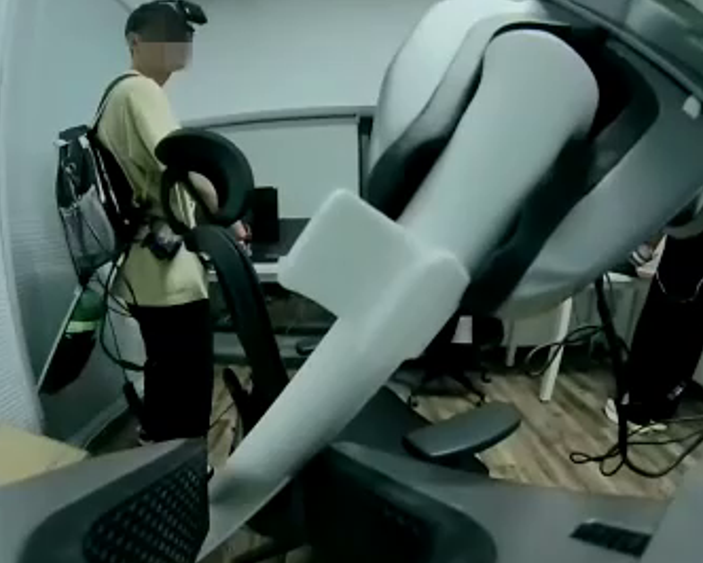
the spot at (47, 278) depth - 90.2 centimetres.
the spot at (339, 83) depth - 202.0 centimetres.
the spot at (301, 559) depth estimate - 81.9 centimetres.
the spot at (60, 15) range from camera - 77.3 centimetres.
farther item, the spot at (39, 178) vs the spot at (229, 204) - The spot at (39, 178).
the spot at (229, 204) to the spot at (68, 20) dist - 156.2 centimetres.
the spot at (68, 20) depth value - 83.1 centimetres.
